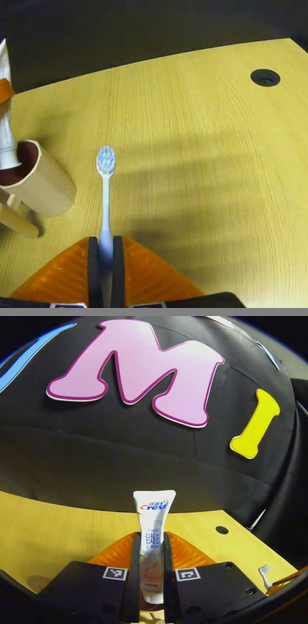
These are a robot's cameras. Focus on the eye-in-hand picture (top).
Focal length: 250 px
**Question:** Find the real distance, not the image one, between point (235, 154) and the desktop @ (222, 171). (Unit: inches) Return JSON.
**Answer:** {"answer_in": 1.3}

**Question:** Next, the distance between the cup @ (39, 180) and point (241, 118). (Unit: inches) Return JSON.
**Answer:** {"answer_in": 11.5}

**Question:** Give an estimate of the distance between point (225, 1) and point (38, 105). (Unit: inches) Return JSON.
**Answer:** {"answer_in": 18.6}

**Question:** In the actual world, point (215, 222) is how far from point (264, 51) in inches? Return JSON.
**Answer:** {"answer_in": 15.6}

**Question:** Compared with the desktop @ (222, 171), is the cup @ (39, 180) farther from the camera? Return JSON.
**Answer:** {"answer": false}

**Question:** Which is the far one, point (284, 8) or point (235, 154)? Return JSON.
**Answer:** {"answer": "point (284, 8)"}

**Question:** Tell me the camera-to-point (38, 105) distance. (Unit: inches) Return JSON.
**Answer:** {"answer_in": 19.6}

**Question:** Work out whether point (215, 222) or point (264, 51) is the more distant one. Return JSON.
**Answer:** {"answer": "point (264, 51)"}

